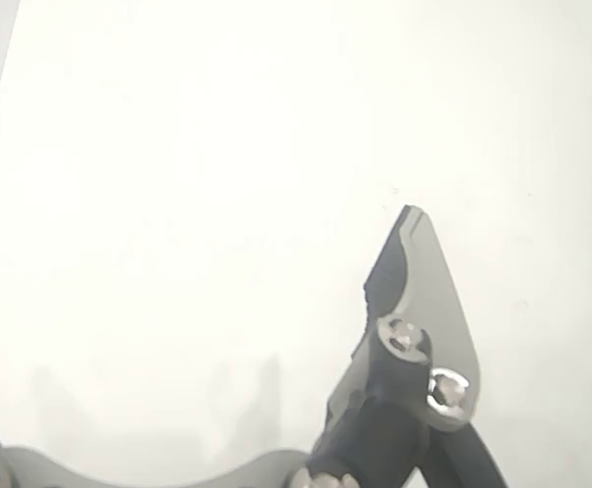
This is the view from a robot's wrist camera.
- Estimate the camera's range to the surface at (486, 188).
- approximately 34.6 cm
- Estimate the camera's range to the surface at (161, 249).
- approximately 30.4 cm
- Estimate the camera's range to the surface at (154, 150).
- approximately 34.1 cm
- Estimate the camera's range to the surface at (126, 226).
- approximately 30.9 cm
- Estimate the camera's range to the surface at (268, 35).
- approximately 40.8 cm
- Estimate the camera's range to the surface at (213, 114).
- approximately 36.1 cm
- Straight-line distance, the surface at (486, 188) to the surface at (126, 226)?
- approximately 23.8 cm
